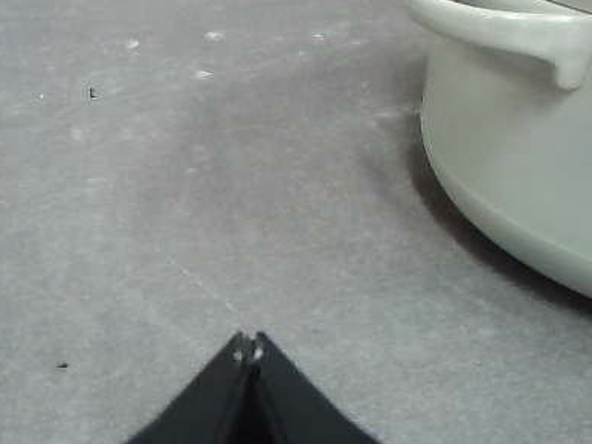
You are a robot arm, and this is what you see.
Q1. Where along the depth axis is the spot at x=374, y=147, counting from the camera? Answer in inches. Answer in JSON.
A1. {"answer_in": 15.6}

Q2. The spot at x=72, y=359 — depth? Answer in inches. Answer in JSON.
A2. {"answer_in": 10.6}

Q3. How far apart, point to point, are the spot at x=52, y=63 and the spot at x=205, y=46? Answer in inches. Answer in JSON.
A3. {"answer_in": 4.5}

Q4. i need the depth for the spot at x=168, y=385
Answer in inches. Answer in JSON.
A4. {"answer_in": 10.2}

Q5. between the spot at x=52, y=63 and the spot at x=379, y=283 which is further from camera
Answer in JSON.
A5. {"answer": "spot at x=52, y=63"}

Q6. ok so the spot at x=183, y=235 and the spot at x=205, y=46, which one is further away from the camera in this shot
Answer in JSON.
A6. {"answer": "spot at x=205, y=46"}

